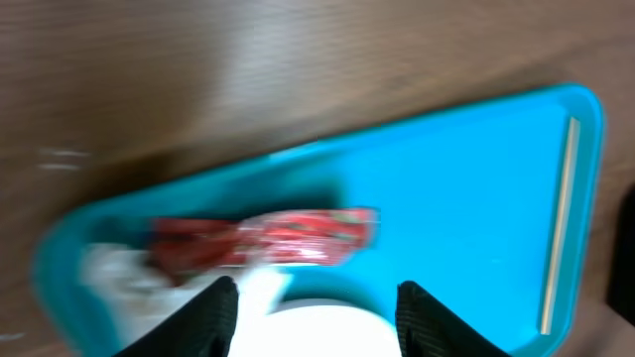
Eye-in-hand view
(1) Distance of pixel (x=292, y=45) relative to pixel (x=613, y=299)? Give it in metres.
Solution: Roughly 0.459 meters in a straight line.
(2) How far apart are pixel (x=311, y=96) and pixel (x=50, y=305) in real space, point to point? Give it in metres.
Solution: It's about 0.196 meters.
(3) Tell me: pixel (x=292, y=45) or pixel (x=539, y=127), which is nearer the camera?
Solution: That would be pixel (x=292, y=45).
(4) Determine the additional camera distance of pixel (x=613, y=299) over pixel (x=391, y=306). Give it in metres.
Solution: It's 0.095 meters farther away.
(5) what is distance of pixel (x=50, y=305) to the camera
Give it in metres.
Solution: 0.184 meters from the camera.
